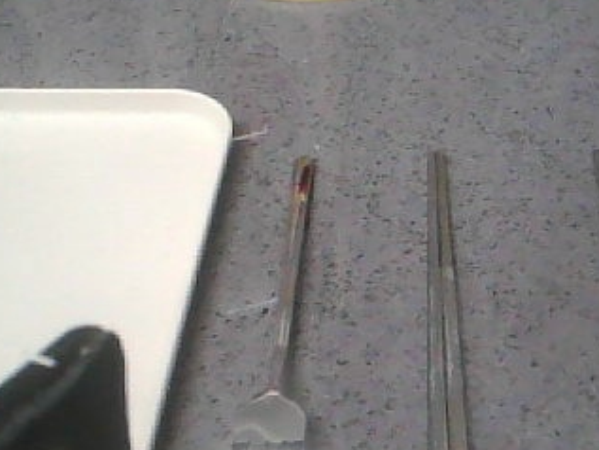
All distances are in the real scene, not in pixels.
Prompt: Measure the spot at <344, 363> to the spot at <392, 348>, straight line.
Response: 0.018 m

Prompt: Who is nearer to the camera, the spot at <552, 48> or the spot at <581, 363>?
Response: the spot at <581, 363>

Prompt: Looking at this photo, is the spot at <392, 348> or the spot at <329, 201> farther from where the picture was taken?
Response: the spot at <329, 201>

Prompt: ok so the spot at <535, 155> and the spot at <344, 363>, which one is further away from the camera in this shot
Response: the spot at <535, 155>

Prompt: Find the depth of the spot at <152, 0>.
Response: 0.546 m

